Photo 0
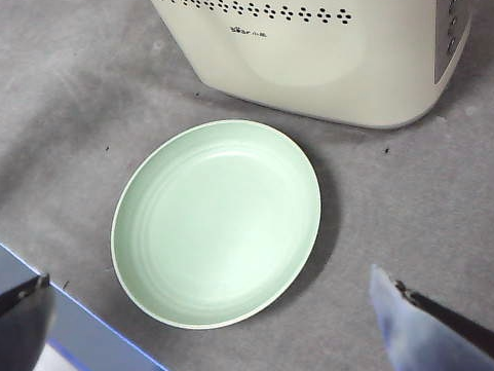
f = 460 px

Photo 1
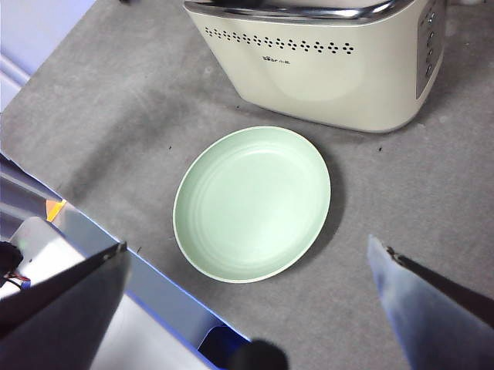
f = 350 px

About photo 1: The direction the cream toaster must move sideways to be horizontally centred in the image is left.
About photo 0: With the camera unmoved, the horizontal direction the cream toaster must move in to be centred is left.
